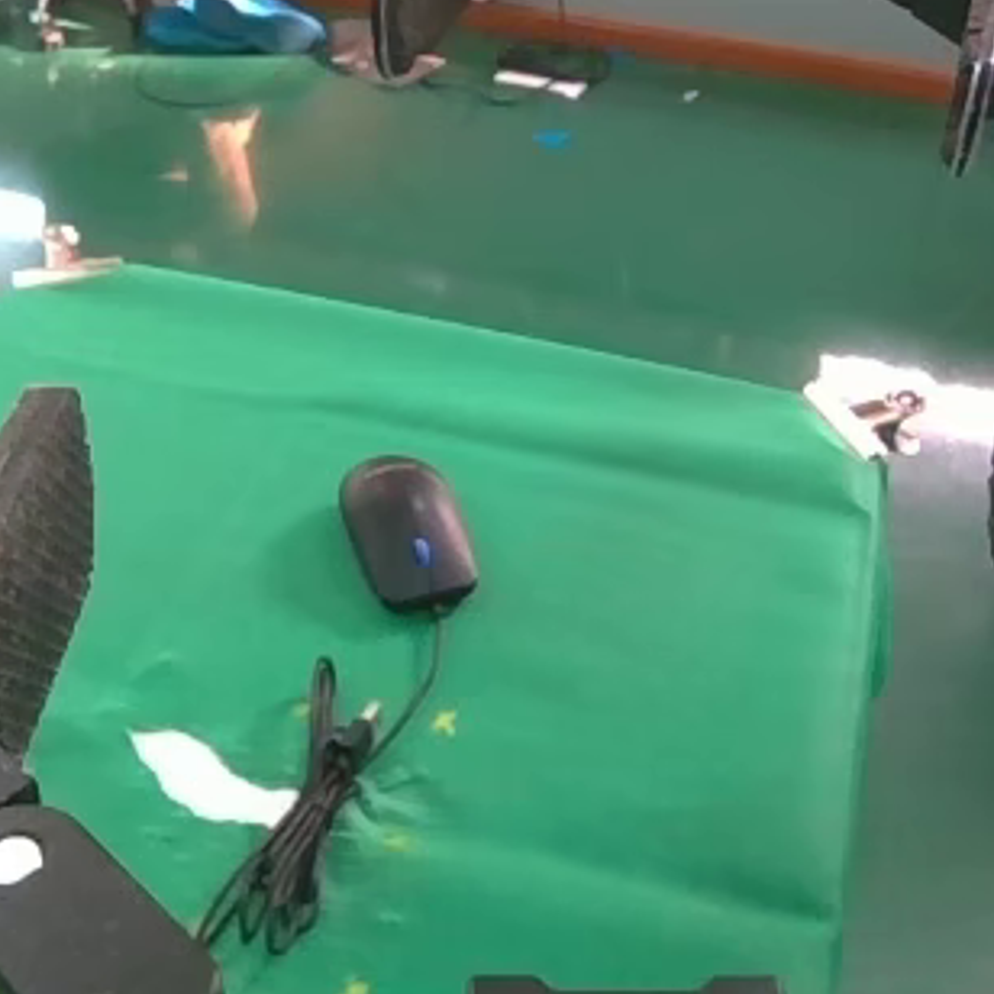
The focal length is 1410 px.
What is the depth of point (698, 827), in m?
0.564
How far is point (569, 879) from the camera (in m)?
0.540
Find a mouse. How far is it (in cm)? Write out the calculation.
Location: (408, 534)
Endpoints: (353, 552), (463, 516)
Size in the image = √((463 - 353)² + (552 - 516)²) = 116 px
Real size ≈ 5.6 cm
Depth = focal length · real size / size in the image = 1410 · 5.6 / 116 = 68.1 cm
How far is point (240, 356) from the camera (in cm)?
85.2
